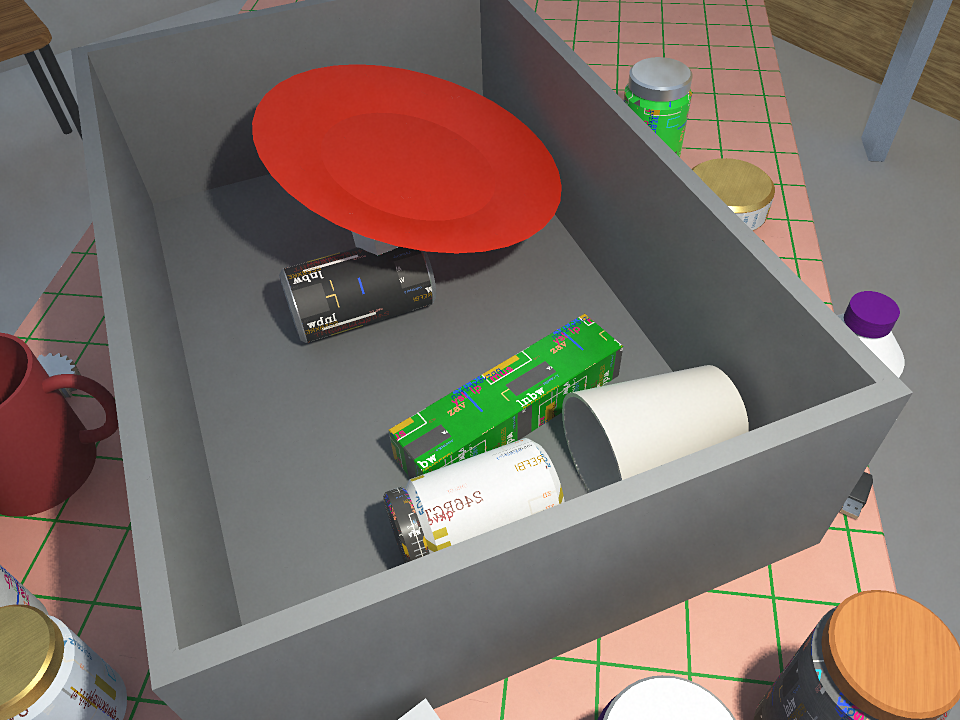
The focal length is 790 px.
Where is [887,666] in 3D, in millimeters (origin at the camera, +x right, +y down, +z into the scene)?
(182, 137, 350)

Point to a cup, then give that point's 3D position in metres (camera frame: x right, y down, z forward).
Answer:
(649,422), at (0.111, 0.041, 0.514)

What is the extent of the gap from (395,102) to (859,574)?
54.4 centimetres

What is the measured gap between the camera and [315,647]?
36.2 centimetres

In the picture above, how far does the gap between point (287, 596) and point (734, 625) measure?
298mm

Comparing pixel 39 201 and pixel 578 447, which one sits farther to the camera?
pixel 39 201

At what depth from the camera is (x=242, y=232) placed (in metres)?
0.786

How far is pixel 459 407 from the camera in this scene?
585mm

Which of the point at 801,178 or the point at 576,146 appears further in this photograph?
the point at 801,178

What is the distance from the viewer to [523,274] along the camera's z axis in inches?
28.85

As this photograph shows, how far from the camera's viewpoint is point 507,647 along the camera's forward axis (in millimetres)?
458

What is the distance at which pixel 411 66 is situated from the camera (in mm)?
823

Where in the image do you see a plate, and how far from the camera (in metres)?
[406,158], 0.676 metres

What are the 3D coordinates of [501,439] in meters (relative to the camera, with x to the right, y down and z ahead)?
(0.016, 0.060, 0.592)

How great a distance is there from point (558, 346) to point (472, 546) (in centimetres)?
27.8

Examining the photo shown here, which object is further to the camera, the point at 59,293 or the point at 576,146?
the point at 59,293

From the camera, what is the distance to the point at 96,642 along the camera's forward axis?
0.520 metres

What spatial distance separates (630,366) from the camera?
0.656 meters

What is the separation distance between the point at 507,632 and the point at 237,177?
1.947 ft
